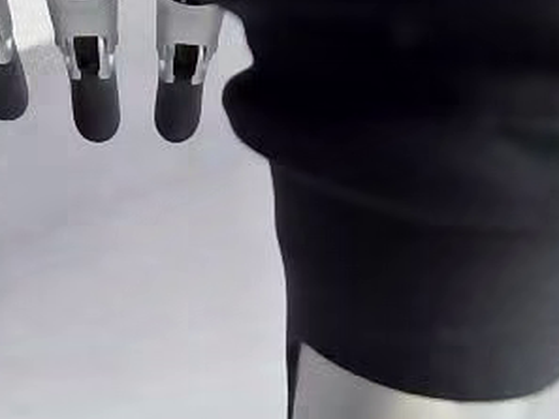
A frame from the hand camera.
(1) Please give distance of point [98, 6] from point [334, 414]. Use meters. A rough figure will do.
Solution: About 0.13 meters.
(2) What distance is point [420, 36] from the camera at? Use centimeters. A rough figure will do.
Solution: Close to 5 centimeters.
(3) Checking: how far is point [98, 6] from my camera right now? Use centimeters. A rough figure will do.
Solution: 15 centimeters.
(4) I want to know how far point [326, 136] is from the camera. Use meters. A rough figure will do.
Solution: The depth is 0.05 meters.
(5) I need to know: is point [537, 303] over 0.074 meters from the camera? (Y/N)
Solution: N
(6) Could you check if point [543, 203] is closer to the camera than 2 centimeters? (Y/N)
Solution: N
